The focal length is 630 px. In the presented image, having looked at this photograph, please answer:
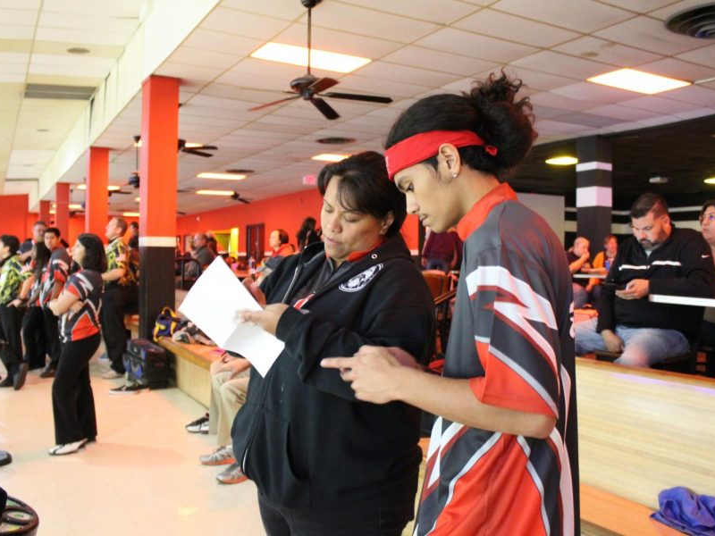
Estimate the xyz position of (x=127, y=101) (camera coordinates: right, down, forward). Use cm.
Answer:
(-293, -212, 796)

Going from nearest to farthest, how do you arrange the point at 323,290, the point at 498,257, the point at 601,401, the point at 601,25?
the point at 498,257 → the point at 323,290 → the point at 601,401 → the point at 601,25

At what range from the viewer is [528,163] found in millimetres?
12751

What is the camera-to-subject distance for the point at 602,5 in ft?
16.3

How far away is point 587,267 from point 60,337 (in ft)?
23.6

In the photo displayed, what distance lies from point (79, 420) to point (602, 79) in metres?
6.14

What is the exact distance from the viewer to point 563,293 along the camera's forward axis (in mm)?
970

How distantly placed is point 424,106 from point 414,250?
43.9 feet

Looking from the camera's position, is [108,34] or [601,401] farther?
[108,34]

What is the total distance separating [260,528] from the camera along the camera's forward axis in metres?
3.03

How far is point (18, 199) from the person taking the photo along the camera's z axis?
75.4 feet

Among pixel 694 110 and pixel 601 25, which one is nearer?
pixel 601 25

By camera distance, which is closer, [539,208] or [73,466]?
[73,466]

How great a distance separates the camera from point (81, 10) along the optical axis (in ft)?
21.7

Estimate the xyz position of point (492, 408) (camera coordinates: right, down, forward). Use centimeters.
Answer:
(19, 19, 88)

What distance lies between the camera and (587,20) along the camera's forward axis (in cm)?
525

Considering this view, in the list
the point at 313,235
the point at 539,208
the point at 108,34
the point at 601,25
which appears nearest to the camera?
the point at 313,235

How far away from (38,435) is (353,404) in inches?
157

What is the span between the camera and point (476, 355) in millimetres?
935

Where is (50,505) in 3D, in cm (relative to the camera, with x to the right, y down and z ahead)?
(-160, 123, 324)

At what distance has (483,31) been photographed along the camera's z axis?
555 cm

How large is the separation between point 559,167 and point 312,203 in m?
6.67

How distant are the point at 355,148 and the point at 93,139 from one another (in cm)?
454
